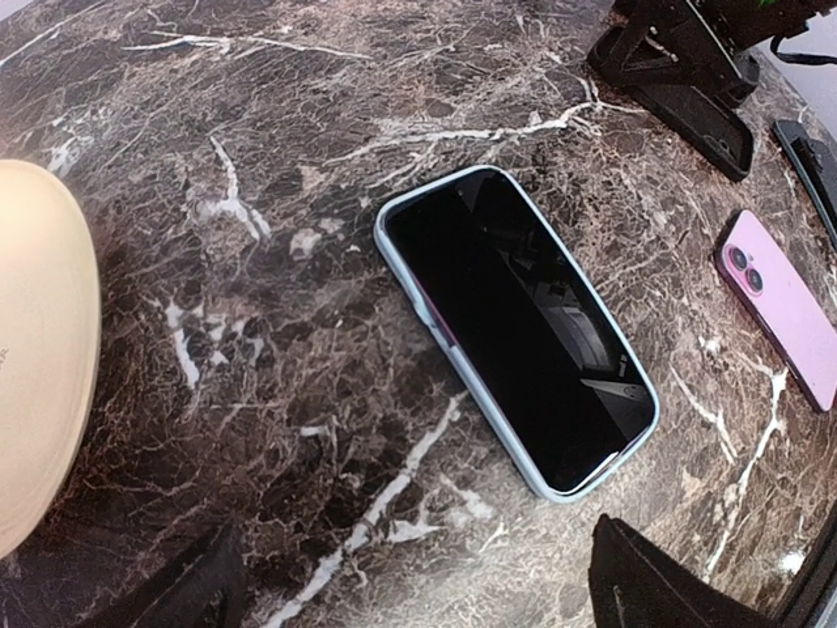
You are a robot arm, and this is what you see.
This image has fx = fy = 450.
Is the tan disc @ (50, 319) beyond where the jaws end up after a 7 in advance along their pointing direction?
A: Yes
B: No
B
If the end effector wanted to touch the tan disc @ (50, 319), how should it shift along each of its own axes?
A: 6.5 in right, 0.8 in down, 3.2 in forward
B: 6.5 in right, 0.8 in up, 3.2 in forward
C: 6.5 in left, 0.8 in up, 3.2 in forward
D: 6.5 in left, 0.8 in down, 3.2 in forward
C
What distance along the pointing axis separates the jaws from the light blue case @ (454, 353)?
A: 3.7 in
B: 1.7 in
A
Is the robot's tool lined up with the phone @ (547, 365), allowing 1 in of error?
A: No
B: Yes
A
